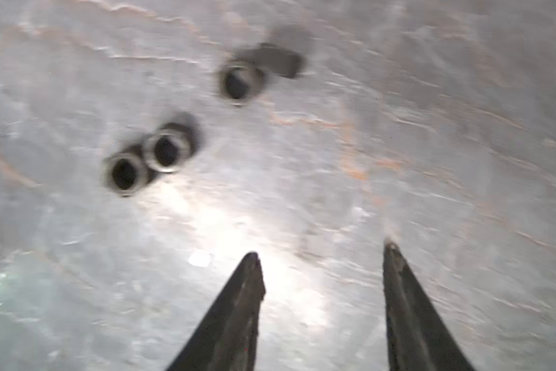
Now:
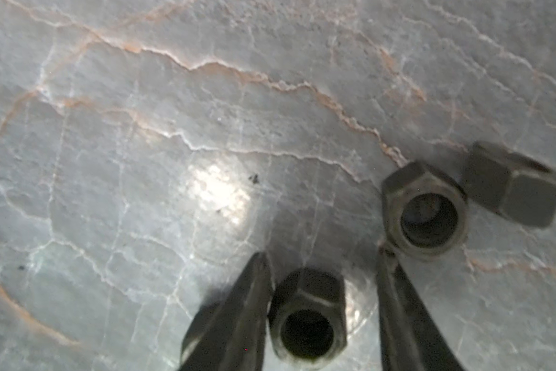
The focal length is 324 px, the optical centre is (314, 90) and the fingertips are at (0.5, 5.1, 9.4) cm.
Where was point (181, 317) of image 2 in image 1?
[104, 162]
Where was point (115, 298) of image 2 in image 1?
[63, 153]
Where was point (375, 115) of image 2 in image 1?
[216, 34]
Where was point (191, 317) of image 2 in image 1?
[111, 162]
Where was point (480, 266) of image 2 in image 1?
[280, 121]
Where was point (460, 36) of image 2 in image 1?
out of view
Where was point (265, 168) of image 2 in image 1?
[155, 67]
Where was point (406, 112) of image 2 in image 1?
[234, 32]
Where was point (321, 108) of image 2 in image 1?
[187, 31]
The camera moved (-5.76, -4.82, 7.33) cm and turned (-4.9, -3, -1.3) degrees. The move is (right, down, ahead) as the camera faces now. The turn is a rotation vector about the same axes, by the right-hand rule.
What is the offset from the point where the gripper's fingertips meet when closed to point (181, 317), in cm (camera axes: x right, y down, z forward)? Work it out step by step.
In image 1: (104, 162)
Lens distortion: small
Corrected for the turn = (104, 162) rotated by (4.9, 3, 1.3) degrees = (129, 127)
Parallax in y = 127 - 317 = -190 px
Pixels from centre = 127 - 90 = 37 px
Depth = (focal length * move down - pixels from centre * move ahead) / parallax = (324 * (-4.82) - 37 * 7.33) / (-190) = (-1561.68 - 271.21) / (-190) = -1832.89 / (-190) = 9.6 cm
Right of the camera ≈ -4.0 cm
Down from the camera ≈ 6.3 cm
From the fingertips = (right, down, depth) - fingertips = (-4.0, 6.3, 9.6) - (0.5, 5.1, 9.4) = (-4.5, 1.2, 0.2) cm
Between the fingers? maybe
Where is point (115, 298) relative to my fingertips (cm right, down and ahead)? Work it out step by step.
In image 1: (63, 153)
Lens distortion: small
Corrected for the turn = (63, 153) rotated by (4.9, 3, 1.3) degrees = (91, 118)
Parallax in y = 118 - 298 = -180 px
Pixels from centre = 118 - 90 = 28 px
Depth = (focal length * move down - pixels from centre * move ahead) / parallax = (324 * (-4.82) - 28 * 7.33) / (-180) = (-1561.68 - 205.24) / (-180) = -1766.92 / (-180) = 9.8 cm
Right of the camera ≈ -6.0 cm
Down from the camera ≈ 5.9 cm
From the fingertips = (right, down, depth) - fingertips = (-6.0, 5.9, 9.8) - (0.5, 5.1, 9.4) = (-6.5, 0.8, 0.4) cm
Between the fingers? no
